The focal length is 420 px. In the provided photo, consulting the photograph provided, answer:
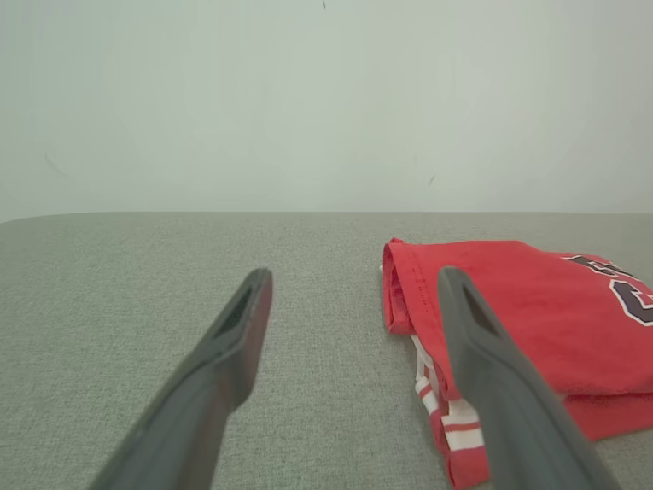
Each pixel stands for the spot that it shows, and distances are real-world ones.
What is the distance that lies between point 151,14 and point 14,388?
20.67 inches

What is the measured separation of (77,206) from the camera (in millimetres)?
684

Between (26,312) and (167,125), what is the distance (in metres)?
0.395

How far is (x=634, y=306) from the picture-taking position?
0.269 m

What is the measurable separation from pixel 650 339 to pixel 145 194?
677 millimetres

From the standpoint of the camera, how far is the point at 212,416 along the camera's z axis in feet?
0.241

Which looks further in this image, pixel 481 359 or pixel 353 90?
pixel 353 90

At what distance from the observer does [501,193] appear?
71.7cm

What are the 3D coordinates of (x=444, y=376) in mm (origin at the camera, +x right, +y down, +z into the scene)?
(65, 72, 220)

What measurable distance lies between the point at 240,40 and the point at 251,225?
0.302 m

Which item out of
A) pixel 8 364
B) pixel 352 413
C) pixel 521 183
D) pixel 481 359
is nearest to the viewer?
pixel 481 359

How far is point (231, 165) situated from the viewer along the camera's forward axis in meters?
0.674

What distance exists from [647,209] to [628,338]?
2.157 feet

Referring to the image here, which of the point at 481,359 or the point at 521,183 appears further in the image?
the point at 521,183

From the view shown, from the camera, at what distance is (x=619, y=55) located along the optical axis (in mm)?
636

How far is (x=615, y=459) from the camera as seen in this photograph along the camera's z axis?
216 mm

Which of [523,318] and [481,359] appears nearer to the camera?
[481,359]

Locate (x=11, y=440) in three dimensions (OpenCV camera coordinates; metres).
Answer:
(-0.175, 0.108, 0.225)

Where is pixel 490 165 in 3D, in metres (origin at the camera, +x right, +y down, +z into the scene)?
(0.279, -0.136, 0.696)

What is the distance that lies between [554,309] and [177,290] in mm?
286

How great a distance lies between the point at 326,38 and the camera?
610 mm

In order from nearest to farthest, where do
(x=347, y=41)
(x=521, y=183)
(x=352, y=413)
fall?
(x=352, y=413)
(x=347, y=41)
(x=521, y=183)

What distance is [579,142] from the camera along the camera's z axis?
68.7 centimetres
